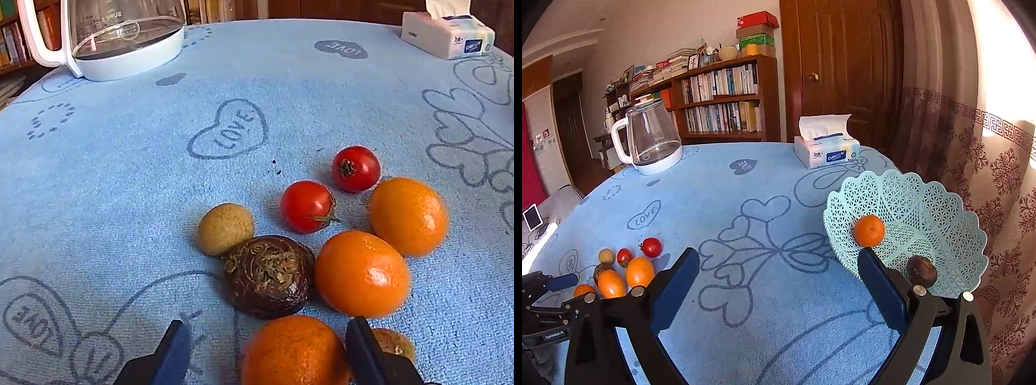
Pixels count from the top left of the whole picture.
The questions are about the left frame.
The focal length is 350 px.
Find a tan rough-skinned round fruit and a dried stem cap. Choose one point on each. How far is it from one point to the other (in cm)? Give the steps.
Tan rough-skinned round fruit: pixel (224, 228), depth ≈ 16.4 cm
Dried stem cap: pixel (269, 276), depth ≈ 14.4 cm
Difference across the image ≈ 2.9 cm
Depth difference = 16.4 − 14.4 = 2.0 cm
Total distance = √(difference across the image² + depth difference²) = √(2.9² + 2.0²) = 3.5 cm
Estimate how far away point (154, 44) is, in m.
0.343
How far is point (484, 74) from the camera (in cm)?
35.6
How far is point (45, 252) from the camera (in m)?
0.178
